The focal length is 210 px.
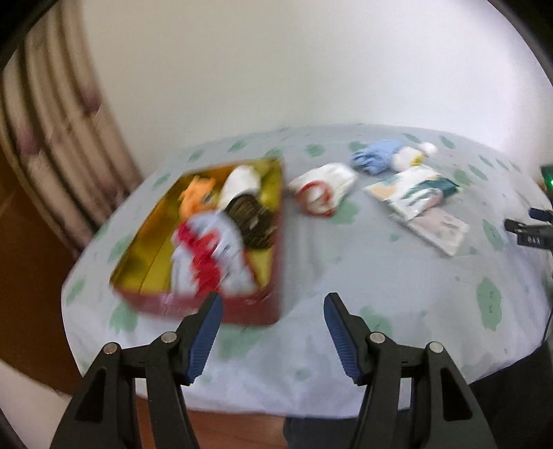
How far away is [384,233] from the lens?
9.01 inches

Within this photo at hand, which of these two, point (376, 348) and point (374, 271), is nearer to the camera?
point (376, 348)

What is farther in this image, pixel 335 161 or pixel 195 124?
pixel 195 124

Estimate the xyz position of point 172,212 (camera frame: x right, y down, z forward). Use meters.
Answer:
(-0.154, -0.039, 0.299)

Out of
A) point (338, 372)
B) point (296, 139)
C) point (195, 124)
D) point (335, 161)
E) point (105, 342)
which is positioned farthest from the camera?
point (195, 124)

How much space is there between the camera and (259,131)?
1.871 feet

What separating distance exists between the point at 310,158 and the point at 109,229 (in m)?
0.447

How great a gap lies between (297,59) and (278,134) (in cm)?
22.1

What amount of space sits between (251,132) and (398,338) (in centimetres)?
61.1

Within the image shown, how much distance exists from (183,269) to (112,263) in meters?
0.180

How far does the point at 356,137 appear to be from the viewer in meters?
0.444

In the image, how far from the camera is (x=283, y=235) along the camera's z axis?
10.10 inches

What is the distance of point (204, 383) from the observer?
14.6cm

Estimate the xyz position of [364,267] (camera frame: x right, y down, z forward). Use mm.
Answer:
(94, 30, 203)

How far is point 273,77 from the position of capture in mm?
445

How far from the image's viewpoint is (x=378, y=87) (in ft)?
1.346

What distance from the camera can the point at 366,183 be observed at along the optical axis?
12.07 inches

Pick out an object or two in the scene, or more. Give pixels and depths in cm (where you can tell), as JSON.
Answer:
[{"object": "red box", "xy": [241, 311], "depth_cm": 15.7}, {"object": "white roll", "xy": [241, 182], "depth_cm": 29.5}, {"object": "striped curtain", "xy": [52, 114]}]
